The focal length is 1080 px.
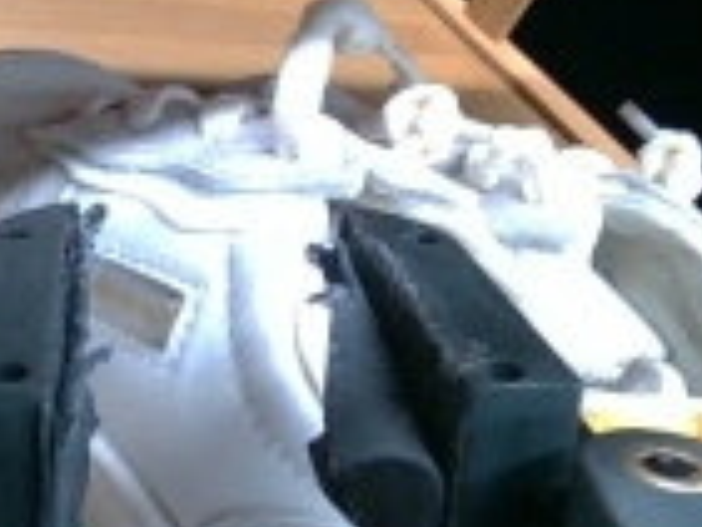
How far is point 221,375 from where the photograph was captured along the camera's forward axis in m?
0.133

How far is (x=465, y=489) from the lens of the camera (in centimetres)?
7.9

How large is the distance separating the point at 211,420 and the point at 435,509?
0.054 meters

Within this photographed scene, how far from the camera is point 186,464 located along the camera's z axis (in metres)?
0.132

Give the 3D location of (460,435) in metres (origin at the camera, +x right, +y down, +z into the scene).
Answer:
(0.007, 0.012, 0.078)

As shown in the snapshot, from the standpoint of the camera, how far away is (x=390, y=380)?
0.091 m

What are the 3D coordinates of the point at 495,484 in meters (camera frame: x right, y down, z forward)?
(0.009, 0.015, 0.079)

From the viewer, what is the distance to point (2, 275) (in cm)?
8.7

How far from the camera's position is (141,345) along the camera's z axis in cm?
14.2

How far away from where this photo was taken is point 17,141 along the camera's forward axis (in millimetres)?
178

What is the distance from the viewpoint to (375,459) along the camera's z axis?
0.082 meters

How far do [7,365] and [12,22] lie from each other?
0.764 ft

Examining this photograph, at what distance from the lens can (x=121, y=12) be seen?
1.052ft

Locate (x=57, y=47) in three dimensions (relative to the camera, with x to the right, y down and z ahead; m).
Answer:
(-0.081, -0.060, 0.289)
